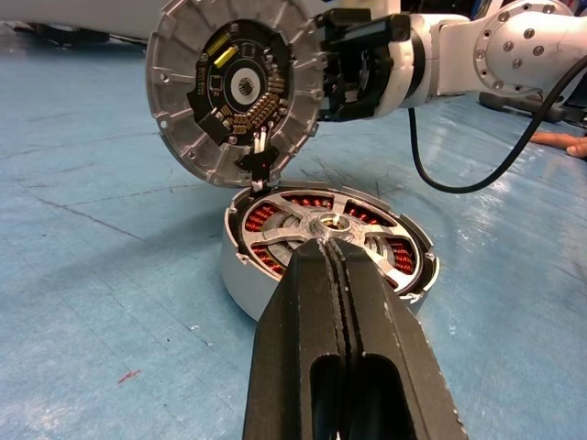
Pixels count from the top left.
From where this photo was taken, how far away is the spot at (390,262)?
approx. 16.1 cm
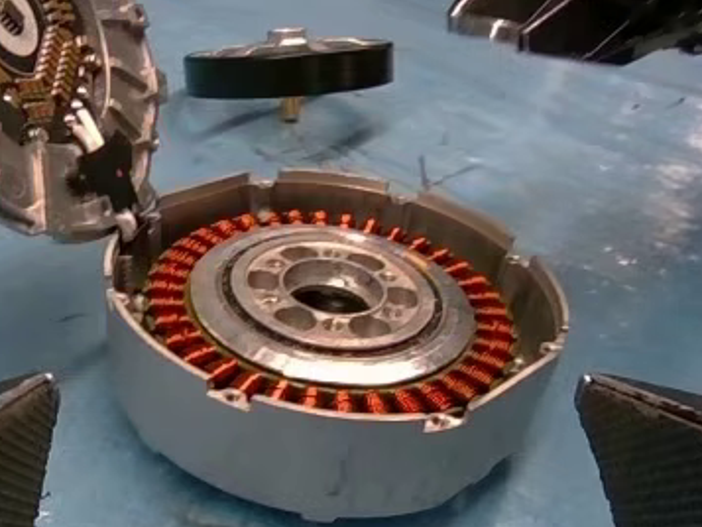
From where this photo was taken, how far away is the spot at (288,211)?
approx. 19.6 cm
